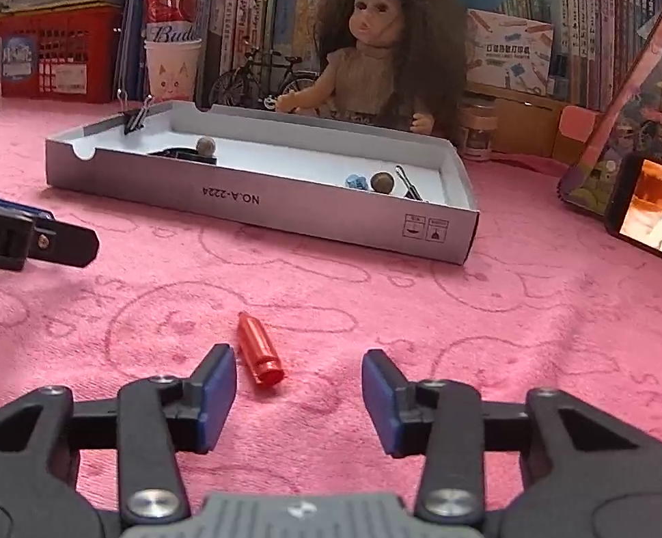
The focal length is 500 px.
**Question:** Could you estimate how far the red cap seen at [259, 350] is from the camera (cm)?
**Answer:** 19.0

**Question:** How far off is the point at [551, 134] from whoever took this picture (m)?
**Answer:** 0.607

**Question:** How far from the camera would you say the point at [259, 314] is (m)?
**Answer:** 0.234

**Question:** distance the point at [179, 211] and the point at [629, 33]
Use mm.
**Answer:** 639

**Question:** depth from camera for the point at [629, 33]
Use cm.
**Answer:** 56.5

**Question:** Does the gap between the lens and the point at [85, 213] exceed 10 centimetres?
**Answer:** Yep.

